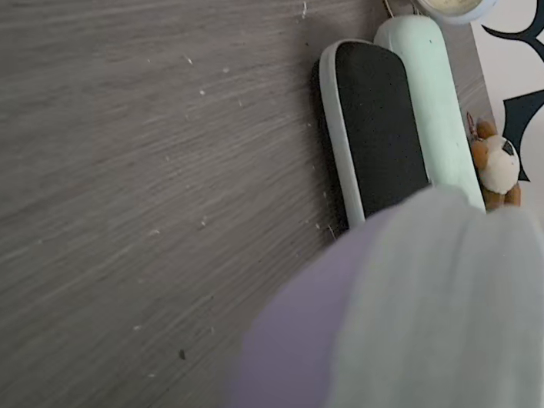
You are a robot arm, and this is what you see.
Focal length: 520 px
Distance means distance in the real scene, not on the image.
Between the spot at pixel column 200, row 13 and the spot at pixel column 303, row 149, the distance is nine centimetres.
From the lens, the spot at pixel column 303, row 149 is about thirty-two centimetres away.
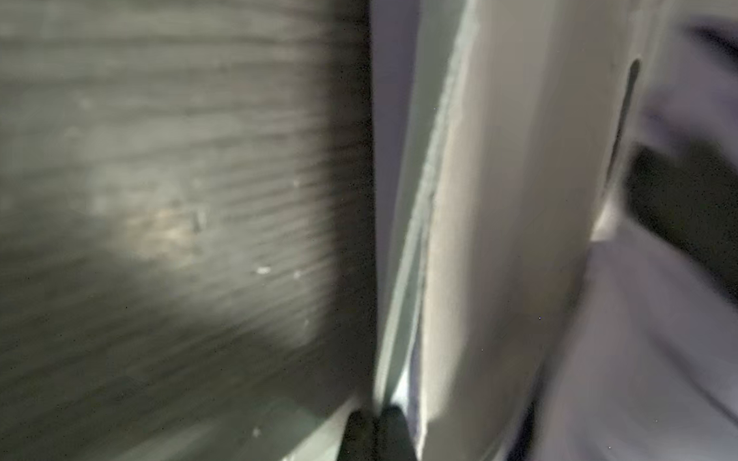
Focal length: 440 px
Between the spot at pixel column 312, row 460 and the spot at pixel column 264, row 267, the distance is six centimetres.
From the lens, the spot at pixel column 275, row 15 is about five centimetres away.
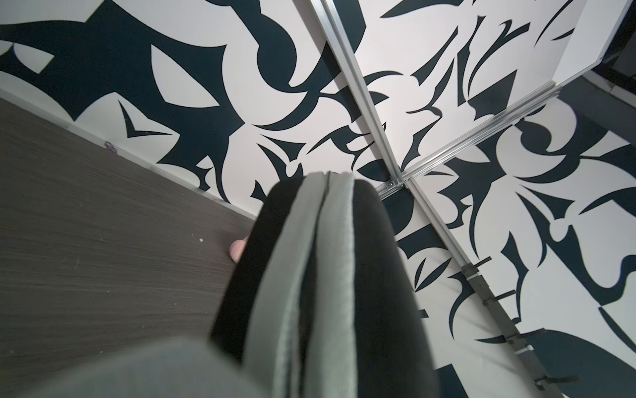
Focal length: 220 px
Between the spot at pixel column 570, row 234 and the spot at pixel column 431, row 279, the distance is thirty-four centimetres.
From the lens, the spot at pixel column 103, row 45 is about thirty centimetres away.
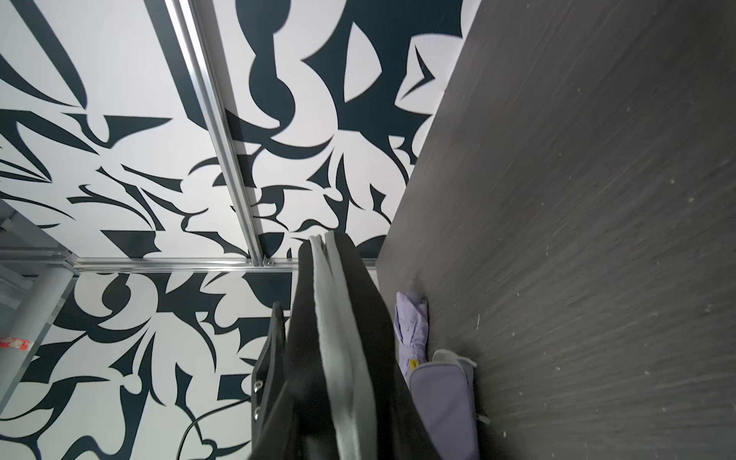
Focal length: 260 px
Between the spot at pixel column 417, row 399 and the spot at pixel column 464, row 219, the distance is twenty-four centimetres.
From the lens, the spot at pixel column 417, row 399 is about thirty-one centimetres away.
